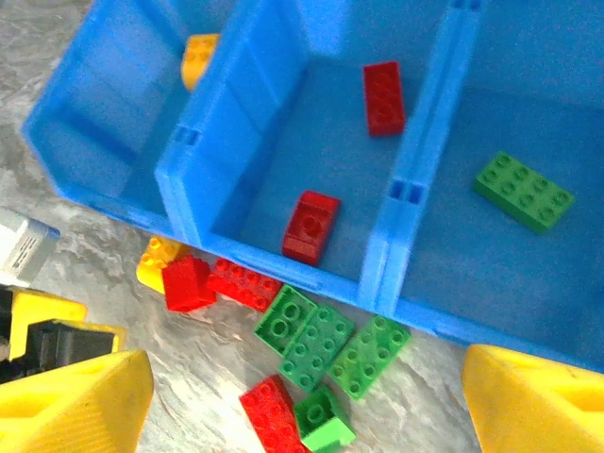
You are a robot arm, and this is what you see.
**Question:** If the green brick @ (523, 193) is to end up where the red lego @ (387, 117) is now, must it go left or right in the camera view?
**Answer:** left

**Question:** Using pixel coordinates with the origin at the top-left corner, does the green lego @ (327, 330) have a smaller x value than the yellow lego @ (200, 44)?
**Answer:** no

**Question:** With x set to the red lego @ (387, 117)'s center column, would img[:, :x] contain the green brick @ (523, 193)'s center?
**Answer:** no

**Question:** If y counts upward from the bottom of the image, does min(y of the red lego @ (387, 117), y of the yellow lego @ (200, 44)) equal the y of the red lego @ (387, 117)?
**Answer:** yes

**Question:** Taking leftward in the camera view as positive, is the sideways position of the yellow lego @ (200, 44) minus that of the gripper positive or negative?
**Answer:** positive

